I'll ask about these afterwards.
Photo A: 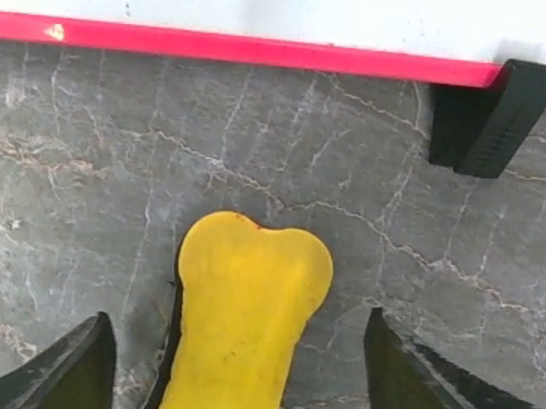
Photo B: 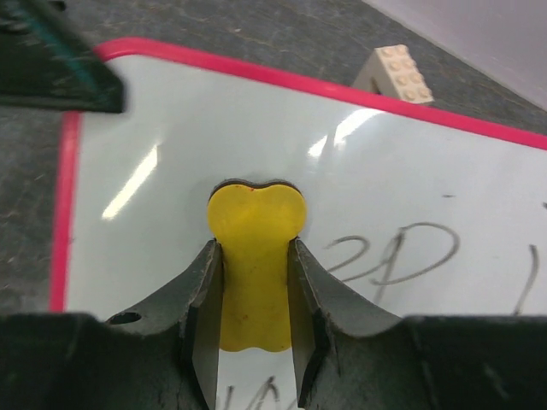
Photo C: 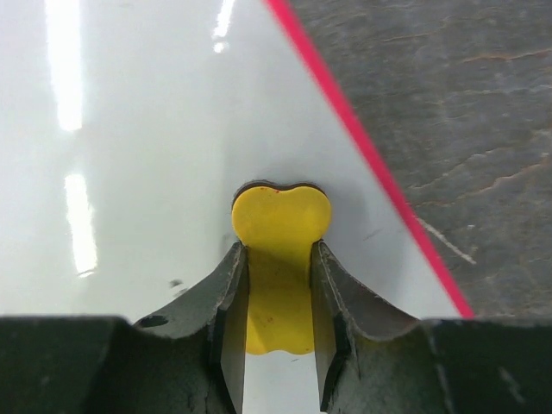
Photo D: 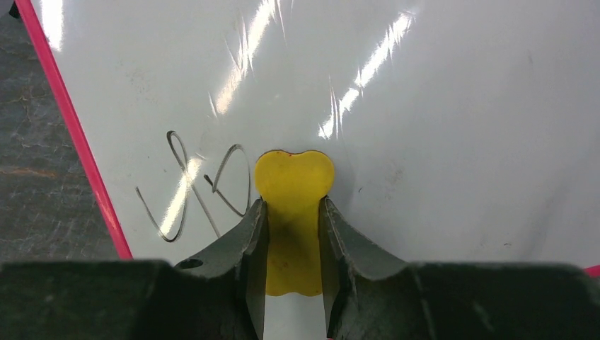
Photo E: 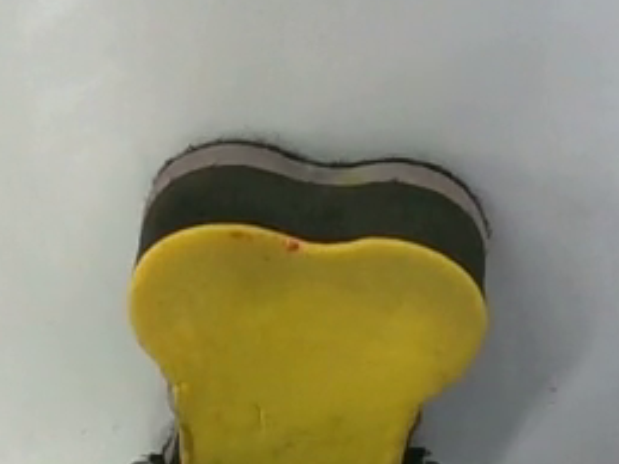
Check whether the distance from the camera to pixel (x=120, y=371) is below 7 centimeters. No
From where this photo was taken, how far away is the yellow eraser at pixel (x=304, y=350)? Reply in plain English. Somewhere near 11.5 centimeters.
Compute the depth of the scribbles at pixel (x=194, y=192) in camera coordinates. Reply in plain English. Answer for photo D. It's about 15.7 centimeters away.
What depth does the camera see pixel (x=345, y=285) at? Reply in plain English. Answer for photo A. Depth: 17.8 centimeters.
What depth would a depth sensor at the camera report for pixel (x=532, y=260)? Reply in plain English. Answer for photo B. I'd estimate 17.6 centimeters.
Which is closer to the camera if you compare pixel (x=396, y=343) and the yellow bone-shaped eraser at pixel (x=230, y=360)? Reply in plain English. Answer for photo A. Going with pixel (x=396, y=343).
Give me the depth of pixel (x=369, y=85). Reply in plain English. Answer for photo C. Close to 28.6 centimeters.
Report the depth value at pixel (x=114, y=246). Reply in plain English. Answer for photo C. Close to 15.1 centimeters.
